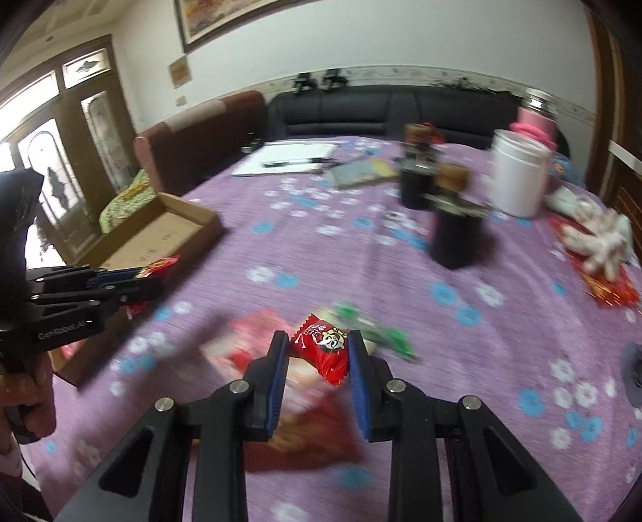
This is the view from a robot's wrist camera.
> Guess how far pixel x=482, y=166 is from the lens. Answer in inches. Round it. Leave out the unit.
15
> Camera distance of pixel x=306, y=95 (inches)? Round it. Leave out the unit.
51
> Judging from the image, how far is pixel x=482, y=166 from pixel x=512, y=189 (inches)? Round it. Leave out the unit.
6
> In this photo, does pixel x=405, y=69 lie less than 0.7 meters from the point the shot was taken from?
no
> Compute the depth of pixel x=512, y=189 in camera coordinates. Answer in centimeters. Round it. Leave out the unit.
26
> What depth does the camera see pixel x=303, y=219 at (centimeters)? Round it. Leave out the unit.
33
